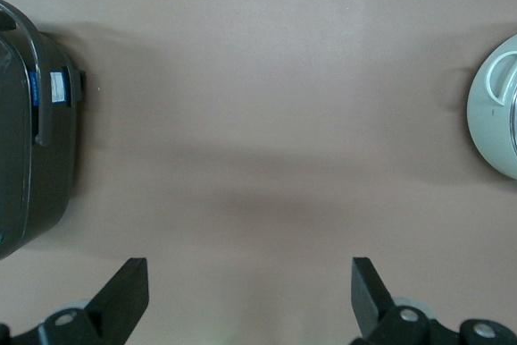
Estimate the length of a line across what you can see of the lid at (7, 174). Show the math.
True size ≈ 28.4 cm
Opposite edges: (7, 42), (7, 249)
Size in the image = 249 − 42 = 207 px
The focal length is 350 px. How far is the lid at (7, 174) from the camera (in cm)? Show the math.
Distance = focal length × true size ÷ size in the image = 350 × 28.4 ÷ 207 = 48.0 cm
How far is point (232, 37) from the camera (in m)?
0.570
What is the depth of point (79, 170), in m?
0.620
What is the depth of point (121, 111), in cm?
59.9
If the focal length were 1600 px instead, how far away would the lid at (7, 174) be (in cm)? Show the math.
Distance = focal length × true size ÷ size in the image = 1600 × 28.4 ÷ 207 = 219.5 cm
